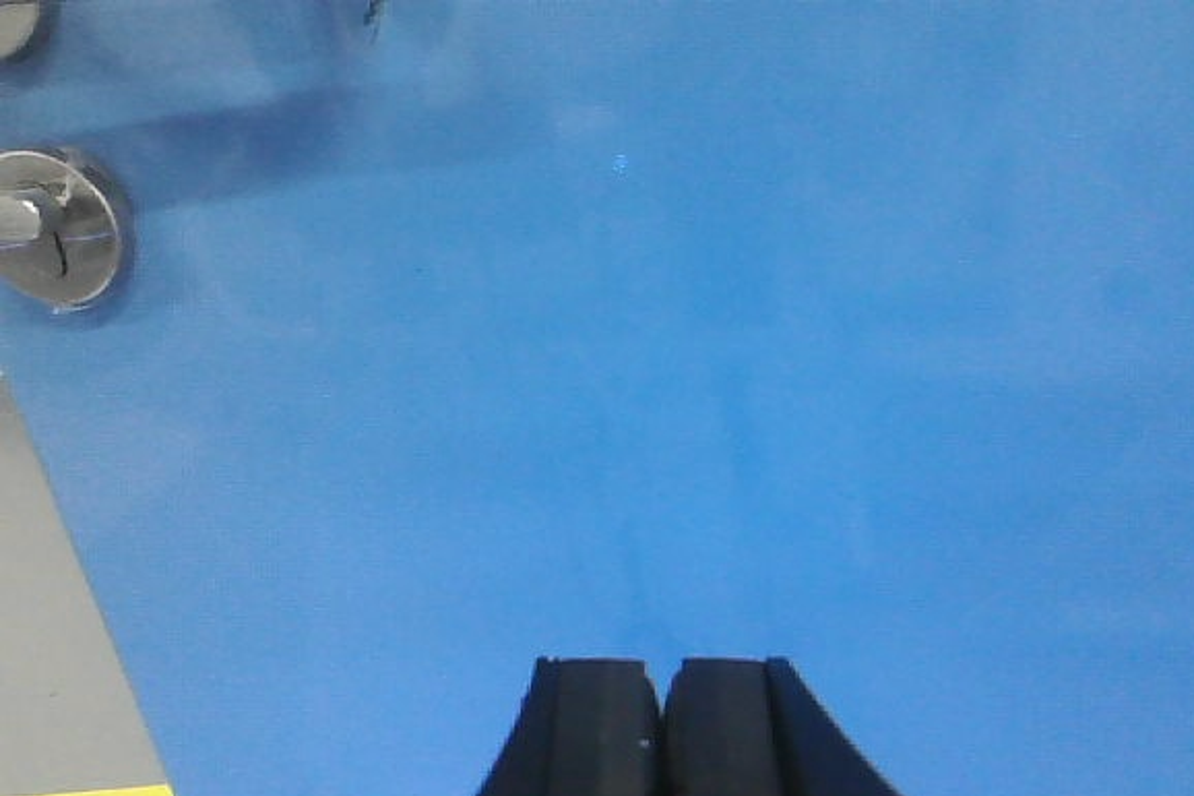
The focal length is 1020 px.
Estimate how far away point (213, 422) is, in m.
0.391
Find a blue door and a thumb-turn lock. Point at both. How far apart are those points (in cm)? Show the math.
Blue door: pixel (786, 373), depth ~ 36.4 cm
Thumb-turn lock: pixel (60, 230), depth ~ 35.5 cm
Difference across the image ~ 25.5 cm
Depth difference = 36.4 - 35.5 = 0.9 cm
Straight-line distance = sqrt(difference across the image**2 + depth difference**2) = sqrt(25.5**2 + 0.9**2) = 25.5 cm
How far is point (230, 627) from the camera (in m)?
0.436
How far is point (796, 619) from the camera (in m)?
0.411
